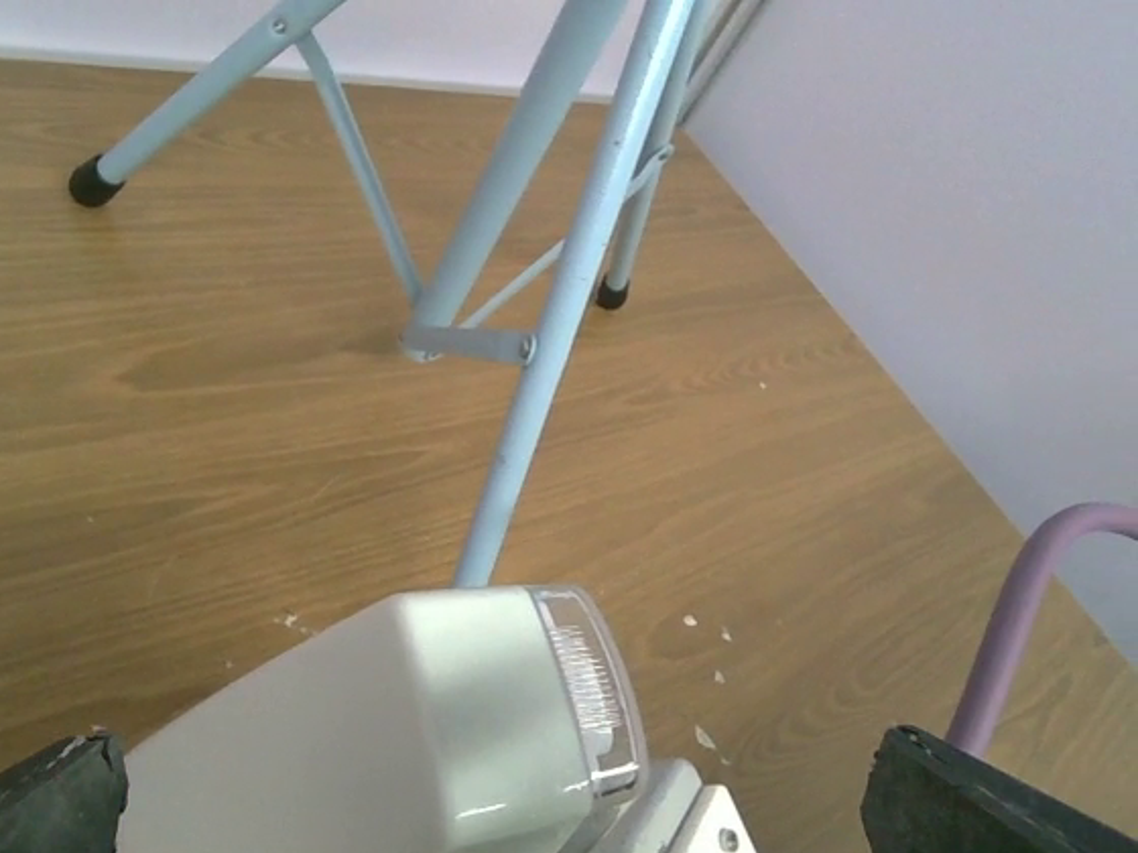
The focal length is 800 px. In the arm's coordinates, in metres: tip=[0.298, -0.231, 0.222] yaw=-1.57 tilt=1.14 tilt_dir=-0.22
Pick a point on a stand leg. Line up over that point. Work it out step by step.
Stand leg: at (624, 130)
Going straight down, the gripper lands at: (418, 832)
Error right in the image ~ 0.048 m
Error up in the image ~ 0.195 m
Image right, in the arm's axes = (cos(yaw), sin(yaw)) = (cos(-1.57), sin(-1.57)) = (0.001, -1.000)
Image up, in the arm's axes = (-sin(yaw), cos(yaw)) = (1.000, 0.001)
Move = error right * image right + error up * image up = 0.048 * (0.001, -1.000) + 0.195 * (1.000, 0.001) = (0.195, -0.048) m
Target = tip + move = (0.298, -0.231) + (0.195, -0.048) = (0.493, -0.279) m
Distance to move = sqrt(0.195**2 + (-0.048)**2) = 0.201 m
Lined up before moving (within 0.02 m)? 0.201 >= 0.02, so no
